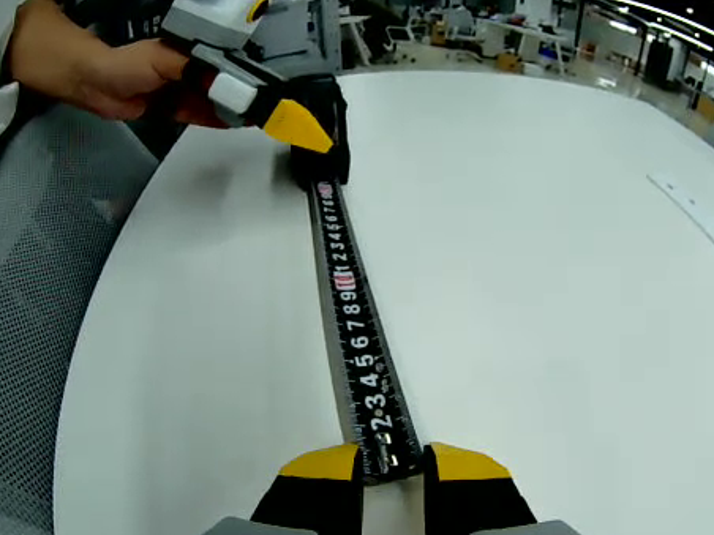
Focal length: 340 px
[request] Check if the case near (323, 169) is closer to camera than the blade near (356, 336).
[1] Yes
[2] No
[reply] 2
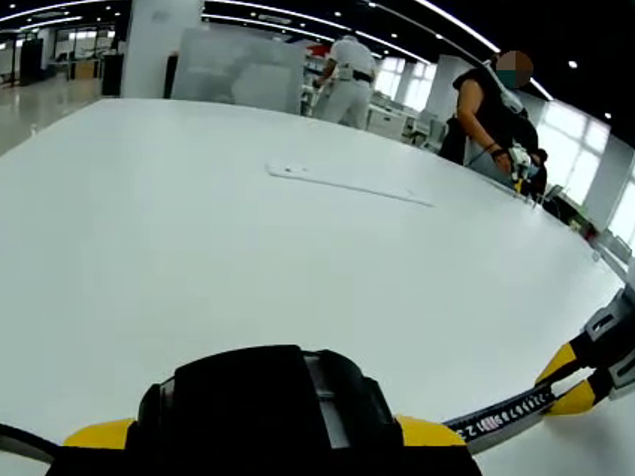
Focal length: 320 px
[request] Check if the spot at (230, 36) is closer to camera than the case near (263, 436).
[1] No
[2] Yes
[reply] 1
